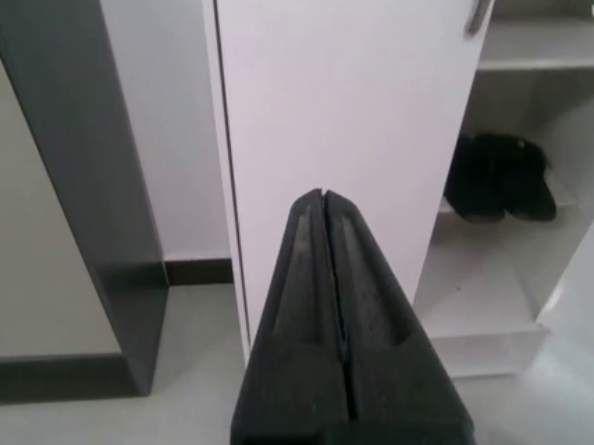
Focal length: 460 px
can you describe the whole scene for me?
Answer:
a white cabinet stands on a pale floor, with open shelves on its right side and a pair of dark shoes or slippers on one of them. a grey and dark panelled piece stands on the left, with a bit of white wall and dark skirting in between. the black gripper points into the view from the bottom.
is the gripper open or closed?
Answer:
closed, fingers together
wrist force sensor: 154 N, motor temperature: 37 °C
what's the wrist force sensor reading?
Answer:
the wrist force sensor reads 154 N.
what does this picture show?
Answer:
a black gripper in front of a white cabinet with some dark footwear on an open shelf.
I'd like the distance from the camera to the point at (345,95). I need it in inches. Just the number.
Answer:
19.7
